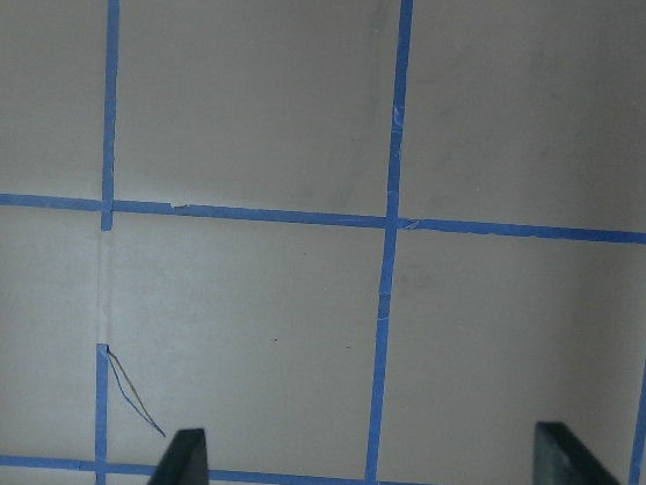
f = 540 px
What's the range from the camera to the spot at pixel <418, 388>?
1. 102.8 centimetres
2. 48.1 centimetres
Answer: 2. 48.1 centimetres
Tell me how far into the scene the spot at pixel <17, 341> sits, measured from the camera.
1. 33.2 centimetres
2. 48.3 centimetres
Answer: 2. 48.3 centimetres
Give me the depth of the spot at pixel <252, 359>.
1. 28.7 centimetres
2. 80.6 centimetres
3. 48.1 centimetres
Answer: 3. 48.1 centimetres
